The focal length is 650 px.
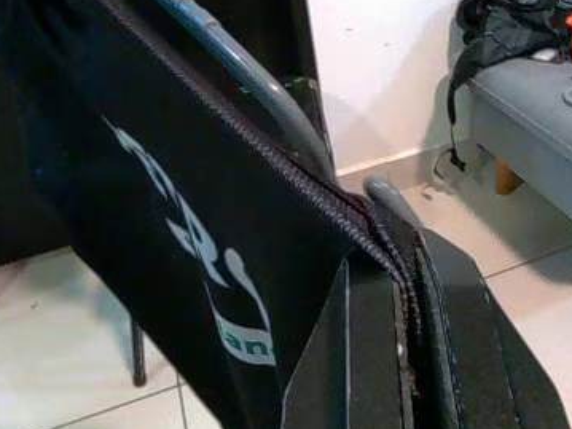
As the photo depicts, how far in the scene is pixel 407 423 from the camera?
0.223 feet

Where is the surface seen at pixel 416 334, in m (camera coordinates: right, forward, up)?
(0.016, 0.080, -0.015)

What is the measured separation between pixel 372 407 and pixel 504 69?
3.936ft

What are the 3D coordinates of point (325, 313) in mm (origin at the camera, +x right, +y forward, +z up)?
(5, 81, -12)

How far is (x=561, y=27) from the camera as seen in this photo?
114.2 centimetres

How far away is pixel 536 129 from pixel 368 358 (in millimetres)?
1100

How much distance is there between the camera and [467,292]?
8.1cm

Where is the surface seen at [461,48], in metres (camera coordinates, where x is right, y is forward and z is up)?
(0.374, 1.329, 0.355)

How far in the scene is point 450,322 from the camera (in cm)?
7.7

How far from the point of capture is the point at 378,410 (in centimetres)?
6.9

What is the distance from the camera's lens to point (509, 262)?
1.247 metres

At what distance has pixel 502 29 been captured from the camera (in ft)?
3.859

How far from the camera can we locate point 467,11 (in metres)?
1.245

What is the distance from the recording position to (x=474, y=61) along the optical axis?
1.186 metres
